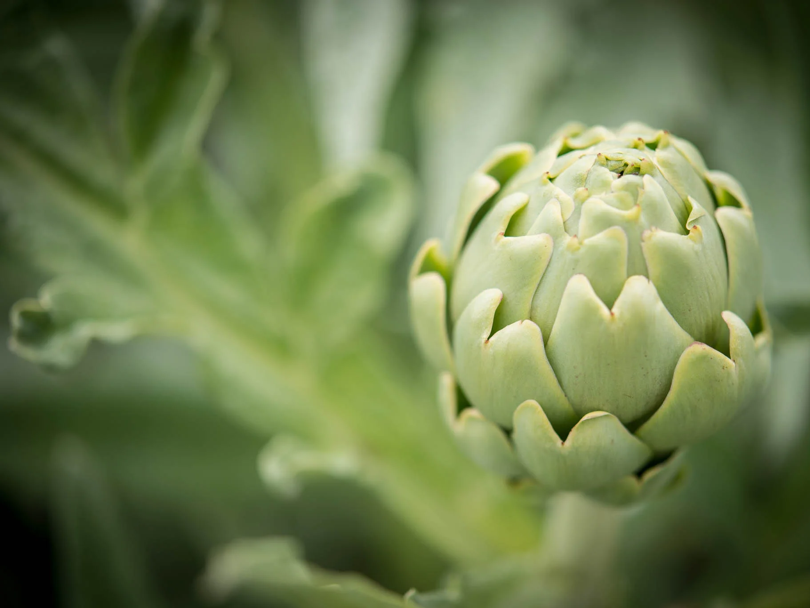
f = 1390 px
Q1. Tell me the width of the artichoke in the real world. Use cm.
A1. 9.0 centimetres

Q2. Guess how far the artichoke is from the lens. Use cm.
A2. 32.7 centimetres

